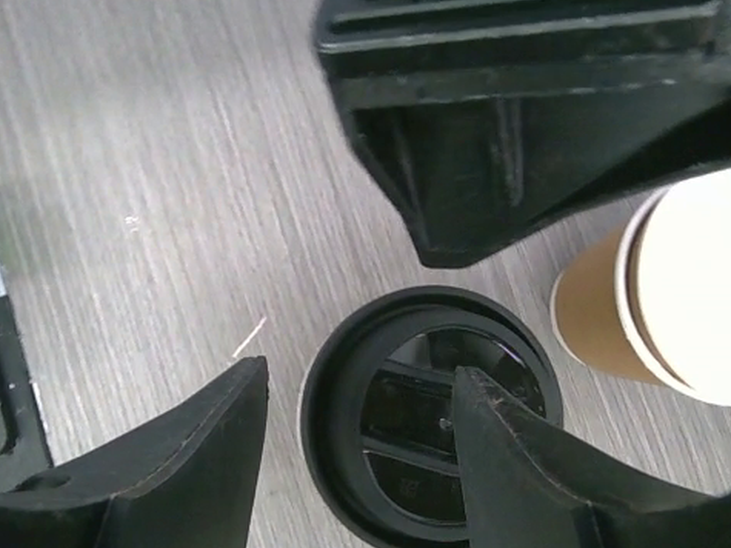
In camera coordinates, the spot at pixel <419, 447> has a depth of 18.0 centimetres.
The camera sees the spot at pixel <333, 461> at a depth of 18.1 centimetres.
Going straight from the spot at pixel <333, 461> to the spot at pixel <86, 345> covers 15.6 centimetres.
The distance from the spot at pixel <419, 447> to the spot at pixel <351, 437> is 2.1 centimetres.
The spot at pixel <351, 437> lies at roughly 17.9 centimetres from the camera.
The distance of the spot at pixel <368, 422> from the spot at pixel <468, 313> is about 4.8 centimetres.
Seen from the camera, the spot at pixel <468, 313> lies at a depth of 19.6 centimetres.
